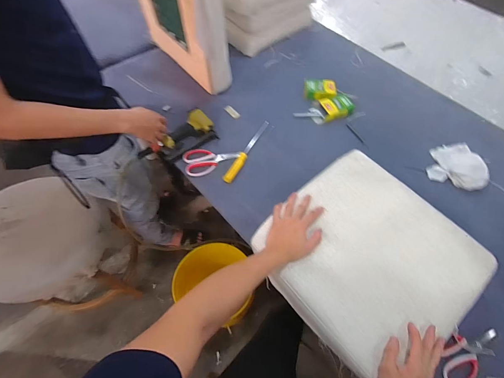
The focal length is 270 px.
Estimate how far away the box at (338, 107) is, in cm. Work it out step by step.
Edge pixels: (321, 110), (353, 100)
True size: about 12.4 cm
Apparent size = sqrt((353 - 321)^2 + (110 - 100)^2) = 34 px
Distance from the camera = focal length * true size / apparent size = 270 * 12.4 / 34 = 98.5 cm
